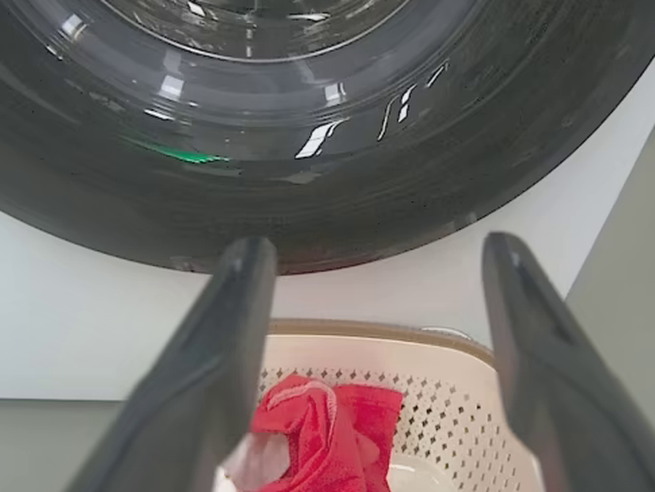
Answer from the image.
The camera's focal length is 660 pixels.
[request] From where the camera stands, is the spot at (189, 143) or the spot at (408, 448) closer?
[reply] The spot at (189, 143).
[request] Please give distance of the spot at (95, 402) from the spot at (280, 488).
[reply] ~0.245 m.
[request] How much distance separates the camera from the spot at (50, 438)?
[reply] ~0.574 m.
